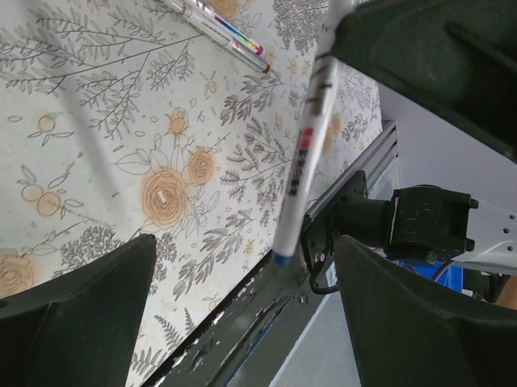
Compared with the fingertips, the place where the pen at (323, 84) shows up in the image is higher.
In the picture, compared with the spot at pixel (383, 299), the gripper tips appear higher.
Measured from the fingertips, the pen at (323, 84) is 7.2 cm away.
